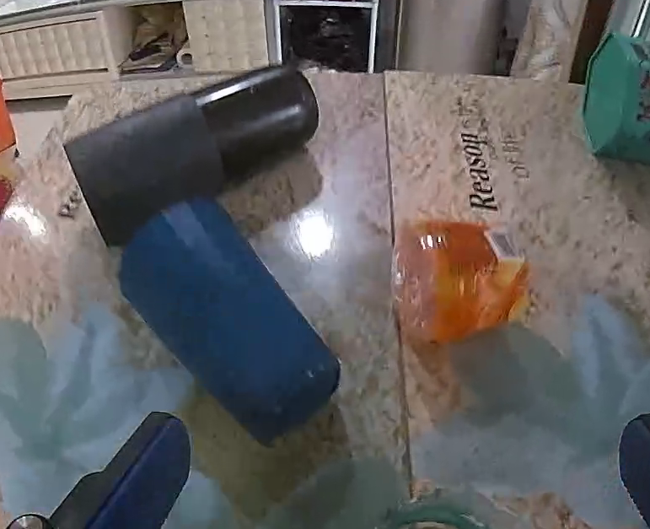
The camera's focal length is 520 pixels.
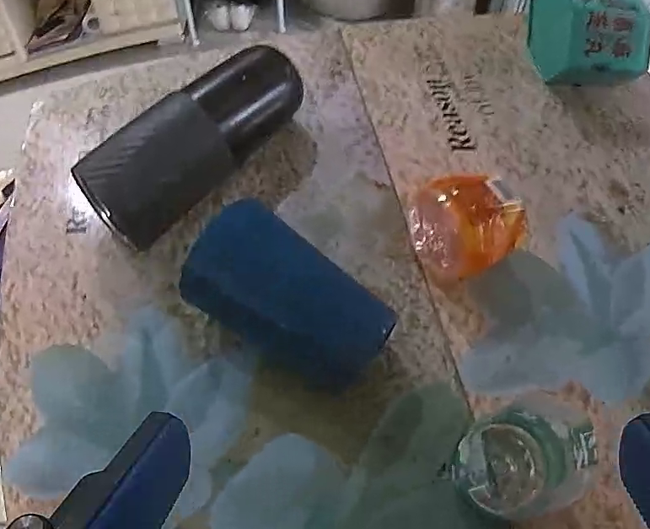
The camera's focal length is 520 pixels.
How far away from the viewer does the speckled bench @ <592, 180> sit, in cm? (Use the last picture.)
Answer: 38.6 centimeters.
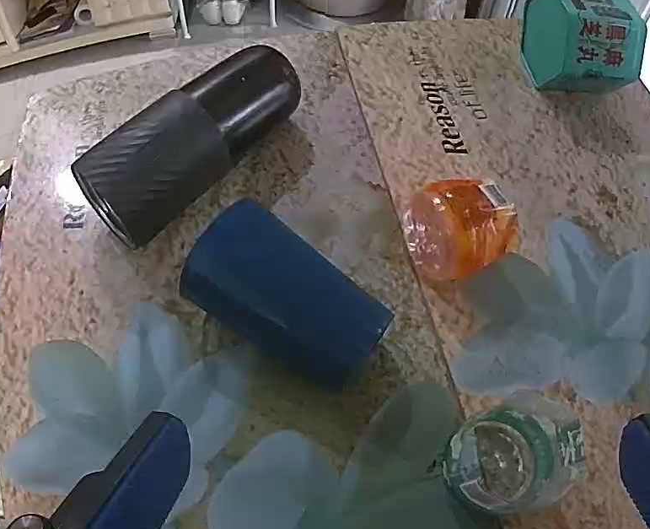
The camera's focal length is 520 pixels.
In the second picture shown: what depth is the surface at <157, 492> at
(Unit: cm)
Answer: 10.1 centimeters.
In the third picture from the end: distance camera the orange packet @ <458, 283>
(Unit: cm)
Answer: 24.6 centimeters.
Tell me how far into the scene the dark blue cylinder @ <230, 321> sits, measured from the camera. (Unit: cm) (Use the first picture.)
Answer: 23.6 centimeters.
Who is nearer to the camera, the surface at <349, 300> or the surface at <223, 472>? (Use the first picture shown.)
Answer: The surface at <223, 472>.
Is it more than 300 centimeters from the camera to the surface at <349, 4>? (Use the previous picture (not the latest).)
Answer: No.
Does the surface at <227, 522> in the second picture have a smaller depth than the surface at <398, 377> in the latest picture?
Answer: Yes.
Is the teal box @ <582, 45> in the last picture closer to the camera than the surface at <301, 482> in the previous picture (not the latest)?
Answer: No.
